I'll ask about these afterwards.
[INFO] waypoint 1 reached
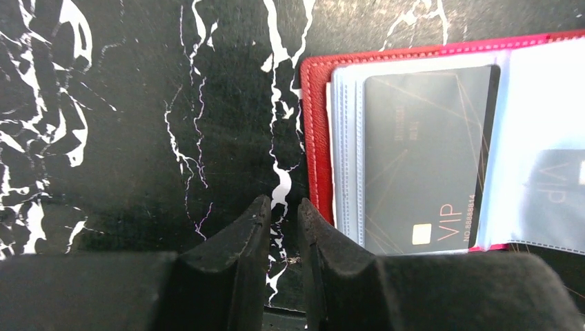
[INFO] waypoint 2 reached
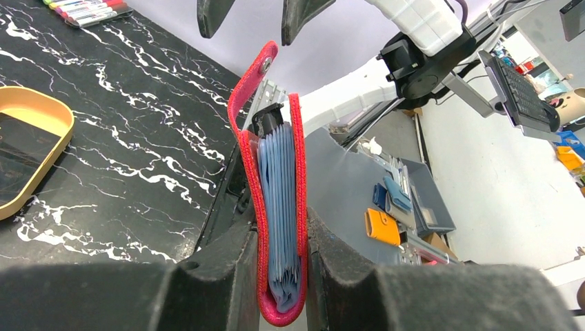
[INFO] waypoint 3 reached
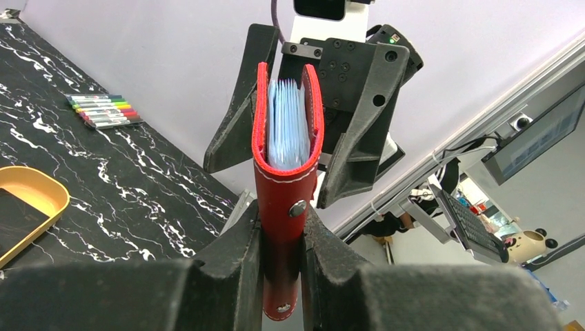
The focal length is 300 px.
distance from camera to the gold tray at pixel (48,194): 18.8 in
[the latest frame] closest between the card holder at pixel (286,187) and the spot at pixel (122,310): the spot at pixel (122,310)
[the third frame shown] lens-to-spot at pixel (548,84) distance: 25.4 in
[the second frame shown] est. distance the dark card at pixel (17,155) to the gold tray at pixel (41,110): 3.2 in
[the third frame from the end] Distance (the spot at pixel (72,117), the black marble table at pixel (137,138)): 1.3 in
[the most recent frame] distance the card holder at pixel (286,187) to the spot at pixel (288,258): 1.6 in
